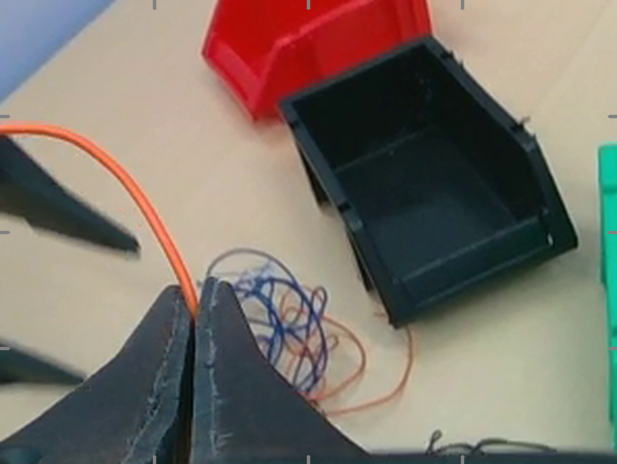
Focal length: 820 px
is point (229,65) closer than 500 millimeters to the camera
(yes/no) no
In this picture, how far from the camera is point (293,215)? roughly 605 millimeters
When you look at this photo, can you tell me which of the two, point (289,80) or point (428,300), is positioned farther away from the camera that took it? point (289,80)
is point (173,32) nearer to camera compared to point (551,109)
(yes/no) no
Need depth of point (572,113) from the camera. roughly 602 millimeters
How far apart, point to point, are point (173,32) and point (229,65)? roughly 164 millimeters
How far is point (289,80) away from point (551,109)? roughly 194 millimeters
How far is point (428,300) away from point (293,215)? roughly 151 millimeters
